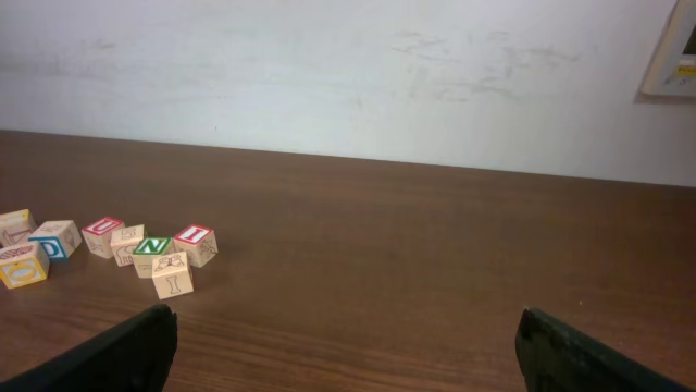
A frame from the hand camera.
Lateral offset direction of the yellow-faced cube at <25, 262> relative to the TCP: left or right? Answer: The lateral correction needed for the yellow-faced cube at <25, 262> is to the left.
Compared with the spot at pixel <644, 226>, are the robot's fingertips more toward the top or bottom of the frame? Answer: The robot's fingertips are nearer the bottom of the frame than the spot at pixel <644, 226>.
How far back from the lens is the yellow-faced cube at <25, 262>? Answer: Measured from the camera, the yellow-faced cube at <25, 262> is 33.5 centimeters away.
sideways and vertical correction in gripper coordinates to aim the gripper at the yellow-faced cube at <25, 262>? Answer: The alignment correction needed for the yellow-faced cube at <25, 262> in the end effector's frame is 30.7 centimeters to the left and 12.7 centimeters down.
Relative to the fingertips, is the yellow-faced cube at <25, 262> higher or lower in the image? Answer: In the image, the yellow-faced cube at <25, 262> appears higher than the fingertips.
